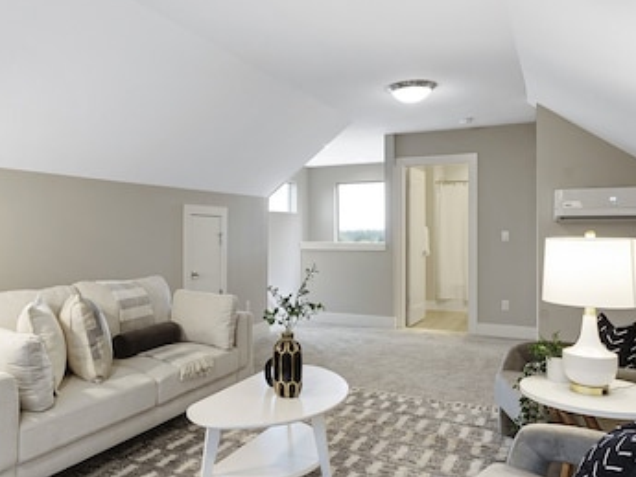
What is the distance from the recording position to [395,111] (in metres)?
5.77

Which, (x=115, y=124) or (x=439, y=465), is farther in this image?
(x=115, y=124)

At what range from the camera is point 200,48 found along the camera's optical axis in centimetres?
358

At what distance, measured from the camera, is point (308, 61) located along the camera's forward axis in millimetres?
4064

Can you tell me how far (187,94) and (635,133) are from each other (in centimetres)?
318

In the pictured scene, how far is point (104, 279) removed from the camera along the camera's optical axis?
168 inches

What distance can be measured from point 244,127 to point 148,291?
5.98 ft

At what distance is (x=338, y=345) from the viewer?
611 cm

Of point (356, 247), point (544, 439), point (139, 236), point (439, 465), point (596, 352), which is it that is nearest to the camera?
point (544, 439)

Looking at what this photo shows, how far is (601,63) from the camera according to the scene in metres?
3.00

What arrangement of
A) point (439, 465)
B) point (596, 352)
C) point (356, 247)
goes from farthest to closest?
point (356, 247), point (439, 465), point (596, 352)

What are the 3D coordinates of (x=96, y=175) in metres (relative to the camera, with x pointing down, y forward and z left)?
(-0.49, 4.15, 1.74)

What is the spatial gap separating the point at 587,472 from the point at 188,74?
3262 millimetres

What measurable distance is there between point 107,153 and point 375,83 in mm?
2264

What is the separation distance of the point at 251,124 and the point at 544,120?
103 inches

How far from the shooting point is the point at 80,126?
3.53 metres

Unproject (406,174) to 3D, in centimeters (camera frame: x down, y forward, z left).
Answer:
(-82, 722, -109)

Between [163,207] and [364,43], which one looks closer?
[364,43]

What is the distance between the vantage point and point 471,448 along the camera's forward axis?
3224 mm

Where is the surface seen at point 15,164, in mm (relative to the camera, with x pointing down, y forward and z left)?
(-486, 3444, 1997)

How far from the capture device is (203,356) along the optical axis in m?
3.48

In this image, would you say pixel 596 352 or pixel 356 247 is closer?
pixel 596 352

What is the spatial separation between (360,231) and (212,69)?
16.6ft
